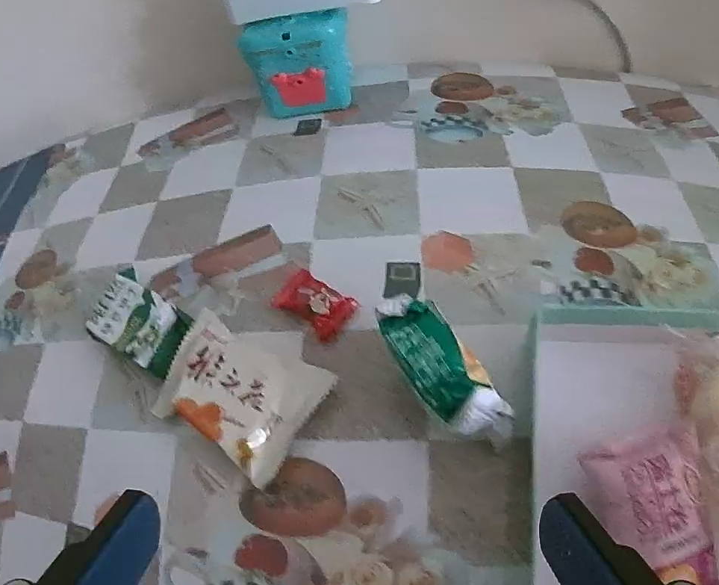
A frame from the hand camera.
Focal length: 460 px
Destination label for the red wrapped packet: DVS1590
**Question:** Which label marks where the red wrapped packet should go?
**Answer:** Label DVS1590

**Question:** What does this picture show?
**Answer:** Several small wrapped packets lie on a patterned tablecloth, with a tray holding more packets on the right and a turquoise object at the back.

**Question:** Which lies at the greater depth: the green-and-white packet at (136, 326) or the pink pack at (647, 491)?
**Answer:** green-and-white packet

**Question:** Give an estimate of the distance between the red candy at (315, 305) and the green packet at (438, 367). In inches, please. Just the number.
**Answer:** 3.5

**Question:** Compute the depth of the white packet at (251, 397) in camera coordinates. In inches, please. Just the number.
**Answer:** 8.3

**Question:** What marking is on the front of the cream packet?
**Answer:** It has dark, brush-style characters printed on it, with an orange design below them.

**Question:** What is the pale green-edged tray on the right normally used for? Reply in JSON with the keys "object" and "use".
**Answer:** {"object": "tray", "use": "holding and keeping small items together"}

